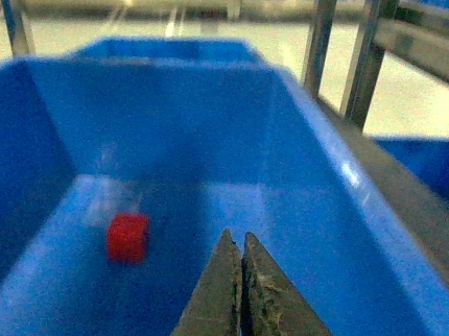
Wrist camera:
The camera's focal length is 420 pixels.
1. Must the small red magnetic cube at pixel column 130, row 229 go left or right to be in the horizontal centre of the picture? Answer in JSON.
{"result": "right"}
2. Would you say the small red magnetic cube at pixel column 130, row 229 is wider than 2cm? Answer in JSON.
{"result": true}
